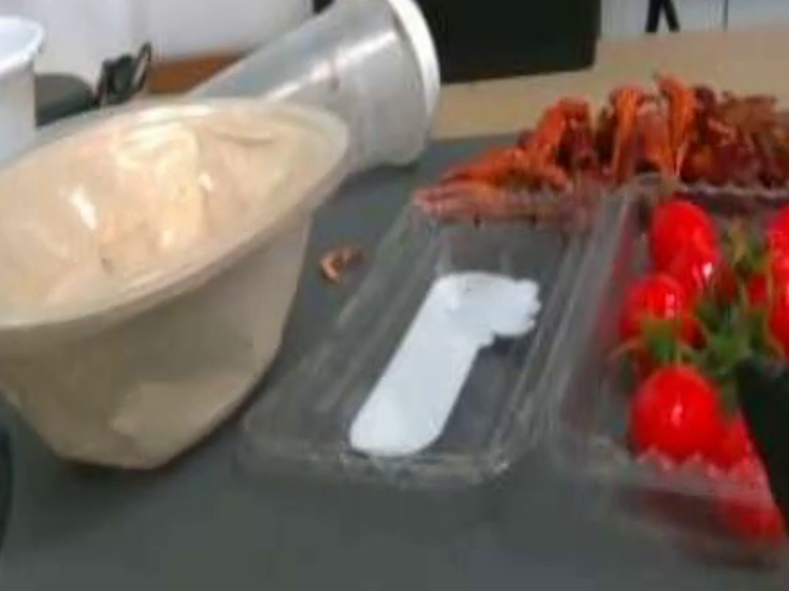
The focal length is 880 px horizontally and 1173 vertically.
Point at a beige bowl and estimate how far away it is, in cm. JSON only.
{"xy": [173, 291], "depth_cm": 25.6}
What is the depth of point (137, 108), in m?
0.410
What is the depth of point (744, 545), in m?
0.235
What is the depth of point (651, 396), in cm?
26.5
